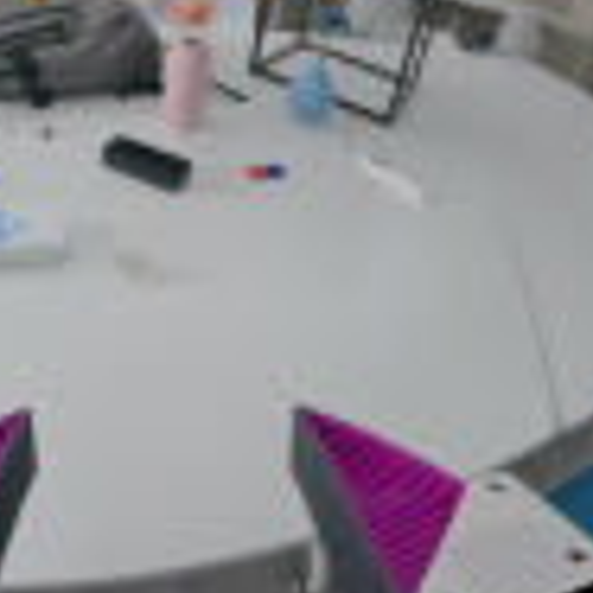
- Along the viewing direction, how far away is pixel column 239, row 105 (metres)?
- Pixel column 239, row 105 sits about 1.07 metres away.
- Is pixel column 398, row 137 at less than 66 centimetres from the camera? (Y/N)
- N.
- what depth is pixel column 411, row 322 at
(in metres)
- About 0.71 metres.
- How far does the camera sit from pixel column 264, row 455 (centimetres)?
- Approximately 51 centimetres.
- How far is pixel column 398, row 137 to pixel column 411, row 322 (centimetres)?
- Around 56 centimetres.
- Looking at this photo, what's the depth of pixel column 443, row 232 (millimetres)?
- Roughly 886 millimetres.
